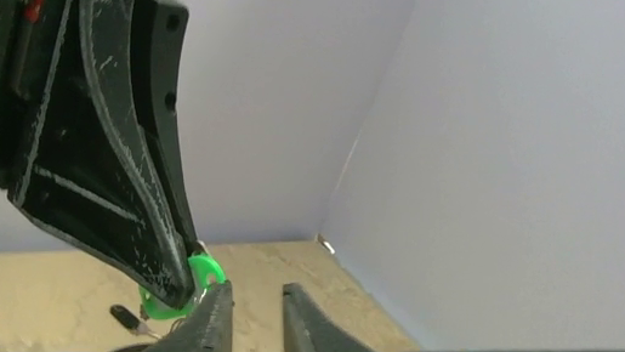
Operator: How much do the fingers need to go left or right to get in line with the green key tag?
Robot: left: 0.020 m
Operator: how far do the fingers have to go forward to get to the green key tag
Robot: 0.032 m
